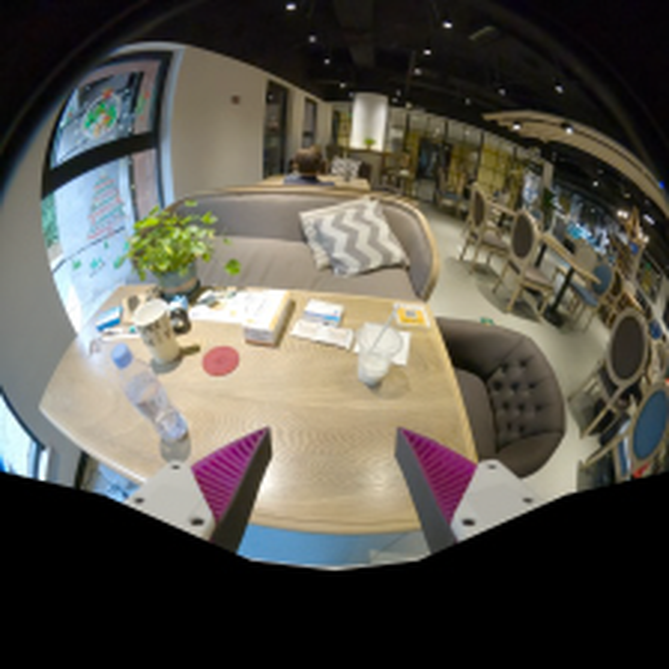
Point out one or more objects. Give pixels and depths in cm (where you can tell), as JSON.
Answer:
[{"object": "white cup", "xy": [374, 365], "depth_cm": 50.1}, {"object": "grey sofa", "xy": [300, 225], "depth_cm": 148.6}, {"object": "patterned cushion", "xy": [353, 234], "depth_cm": 128.7}, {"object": "small red round coaster", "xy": [219, 362], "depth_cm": 54.4}, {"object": "clear water bottle", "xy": [135, 392]}, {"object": "long wooden table", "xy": [300, 413], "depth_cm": 47.2}]

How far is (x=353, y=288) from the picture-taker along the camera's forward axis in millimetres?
1228

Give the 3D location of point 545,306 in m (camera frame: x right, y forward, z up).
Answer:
(2.129, 1.997, 0.275)

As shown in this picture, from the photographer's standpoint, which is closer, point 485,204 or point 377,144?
point 485,204

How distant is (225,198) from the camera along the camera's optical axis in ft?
4.65

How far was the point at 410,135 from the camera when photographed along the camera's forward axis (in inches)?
172.91

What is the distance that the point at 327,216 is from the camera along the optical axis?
1.35 m

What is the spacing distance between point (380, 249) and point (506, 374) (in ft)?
2.84

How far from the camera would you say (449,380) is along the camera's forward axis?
0.56 m

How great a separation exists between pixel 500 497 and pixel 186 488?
11.8cm

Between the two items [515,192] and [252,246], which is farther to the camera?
[515,192]

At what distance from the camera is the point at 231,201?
1.42 m

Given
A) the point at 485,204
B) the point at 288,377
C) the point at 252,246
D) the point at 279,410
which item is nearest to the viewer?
the point at 279,410

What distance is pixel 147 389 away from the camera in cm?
30.3

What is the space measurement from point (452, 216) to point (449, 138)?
2.01 m

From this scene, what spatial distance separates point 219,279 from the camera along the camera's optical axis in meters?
1.21

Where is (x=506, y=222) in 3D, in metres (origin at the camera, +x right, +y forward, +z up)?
(3.278, 3.883, 2.132)

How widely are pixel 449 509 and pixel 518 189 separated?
7.26 metres
